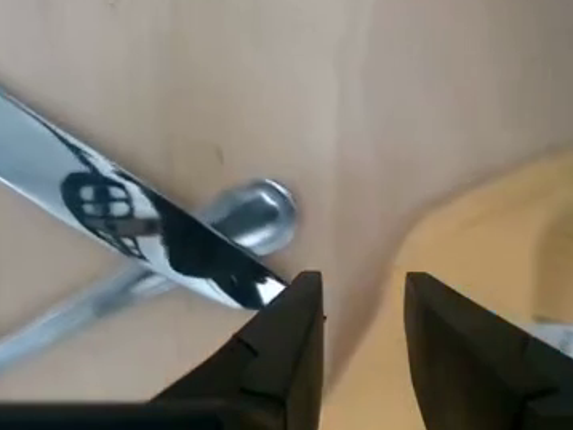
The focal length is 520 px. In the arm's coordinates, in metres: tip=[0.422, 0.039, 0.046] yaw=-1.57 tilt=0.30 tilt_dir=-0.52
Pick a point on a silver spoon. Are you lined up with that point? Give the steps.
Silver spoon: at (250, 213)
Spot straight below the gripper: (322, 253)
Gap right in the picture ≈ -0.023 m
Gap up in the picture ≈ 0.013 m
Picture right, in the arm's axes = (cos(yaw), sin(yaw)) = (cos(-1.57), sin(-1.57)) = (0.001, -1.000)
Picture up, in the arm's axes = (-sin(yaw), cos(yaw)) = (1.000, 0.001)
Move = gap right · picture right + gap up · picture up = -0.023 · (0.001, -1.000) + 0.013 · (1.000, 0.001) = (0.013, 0.023) m
Goal = tip + move = (0.422, 0.039) + (0.013, 0.023) = (0.435, 0.062) m
Distance to move = √(0.013² + 0.023²) = 0.026 m
Lined up (within 0.02 m)? 0.026 ≥ 0.02, so no
